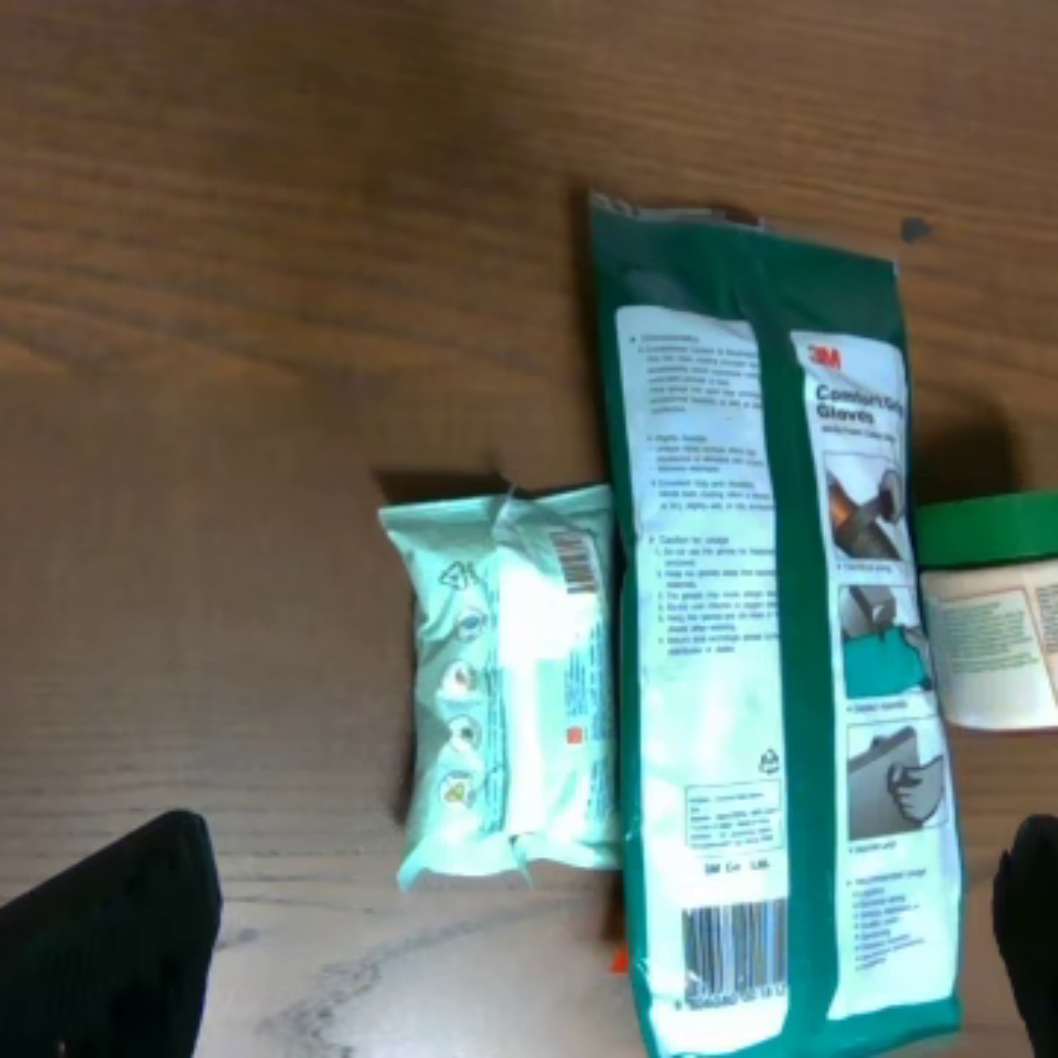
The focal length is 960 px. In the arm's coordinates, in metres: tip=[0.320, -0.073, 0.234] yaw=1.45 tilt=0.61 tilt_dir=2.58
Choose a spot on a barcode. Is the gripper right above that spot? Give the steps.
Barcode: pixel (733, 936)
Going straight down, the gripper lands at: (392, 689)
Gap right in the image: about 0.100 m
Gap up in the image: about -0.072 m
Image right, in the arm's axes = (cos(yaw), sin(yaw)) = (cos(1.45), sin(1.45)) = (0.121, 0.993)
Image up, in the arm's axes = (-sin(yaw), cos(yaw)) = (-0.993, 0.121)
Move = gap right * image right + gap up * image up = 0.100 * (0.121, 0.993) + (-0.072) * (-0.993, 0.121) = (0.084, 0.091) m
Target = tip + move = (0.320, -0.073) + (0.084, 0.091) = (0.404, 0.018) m
Distance to move = sqrt(0.084^2 + 0.091^2) = 0.124 m
Lined up (within 0.02 m)? 0.124 >= 0.02, so no
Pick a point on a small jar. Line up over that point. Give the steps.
Small jar: pixel (1015, 562)
Going straight down, the gripper lands at: (392, 689)
Gap right in the image: about 0.202 m
Gap up in the image: about 0.045 m
Image right, in the arm's axes = (cos(yaw), sin(yaw)) = (cos(1.45), sin(1.45)) = (0.121, 0.993)
Image up, in the arm's axes = (-sin(yaw), cos(yaw)) = (-0.993, 0.121)
Move = gap right * image right + gap up * image up = 0.202 * (0.121, 0.993) + 0.045 * (-0.993, 0.121) = (-0.020, 0.206) m
Target = tip + move = (0.320, -0.073) + (-0.020, 0.206) = (0.300, 0.133) m
Distance to move = sqrt((-0.020)^2 + 0.206^2) = 0.207 m
Lined up before moving (within 0.02 m)? 0.207 >= 0.02, so no
